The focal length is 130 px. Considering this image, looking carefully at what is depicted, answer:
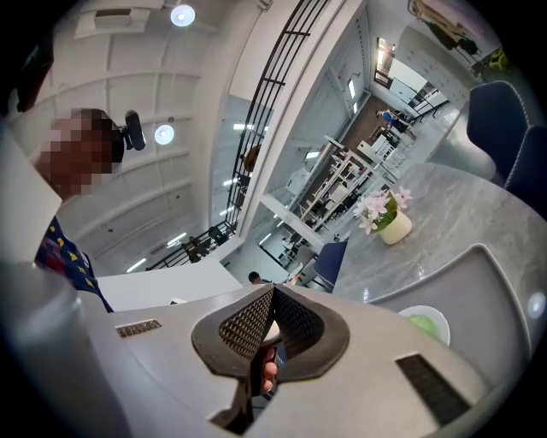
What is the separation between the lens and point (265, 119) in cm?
271.0

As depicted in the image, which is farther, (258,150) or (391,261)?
(258,150)

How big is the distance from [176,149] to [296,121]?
4641 millimetres

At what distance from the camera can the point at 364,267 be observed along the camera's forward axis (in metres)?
0.469

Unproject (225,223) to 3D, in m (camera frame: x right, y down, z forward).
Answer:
(-2.294, 0.045, 5.693)

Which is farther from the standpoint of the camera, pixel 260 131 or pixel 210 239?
pixel 210 239

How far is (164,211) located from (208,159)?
3.428m

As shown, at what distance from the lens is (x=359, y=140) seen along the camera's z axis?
508.5cm

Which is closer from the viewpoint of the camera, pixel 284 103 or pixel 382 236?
pixel 382 236

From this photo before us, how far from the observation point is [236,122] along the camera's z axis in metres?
4.192

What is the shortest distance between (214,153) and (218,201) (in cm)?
341.1

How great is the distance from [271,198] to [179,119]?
4364 mm

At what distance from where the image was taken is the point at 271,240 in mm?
6147

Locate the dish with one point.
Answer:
[426,323]

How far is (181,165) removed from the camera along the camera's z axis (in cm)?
450.2

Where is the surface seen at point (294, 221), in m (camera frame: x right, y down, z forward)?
(0.513, -0.019, 3.404)

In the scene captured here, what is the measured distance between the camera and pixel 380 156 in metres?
3.444

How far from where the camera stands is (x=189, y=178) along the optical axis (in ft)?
17.237
